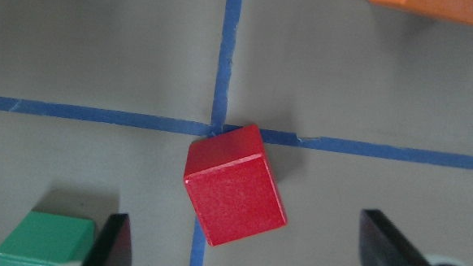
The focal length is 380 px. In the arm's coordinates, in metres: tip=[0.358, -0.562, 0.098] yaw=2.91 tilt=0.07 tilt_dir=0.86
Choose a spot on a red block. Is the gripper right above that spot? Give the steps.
Red block: pixel (230, 185)
Spot straight below the gripper: (238, 169)
Error right in the image ≈ -0.005 m
Error up in the image ≈ -0.009 m
Image right, in the arm's axes = (cos(yaw), sin(yaw)) = (cos(2.91), sin(2.91)) = (-0.973, 0.230)
Image up, in the arm's axes = (-sin(yaw), cos(yaw)) = (-0.230, -0.973)
Move = error right · image right + error up · image up = -0.005 · (-0.973, 0.230) + (-0.009) · (-0.230, -0.973) = (0.007, 0.008) m
Goal = tip + move = (0.358, -0.562) + (0.007, 0.008) = (0.365, -0.554) m
Length of the move = √(0.007² + 0.008²) = 0.011 m
Lined up (within 0.02 m)? 0.011 < 0.02, so yes
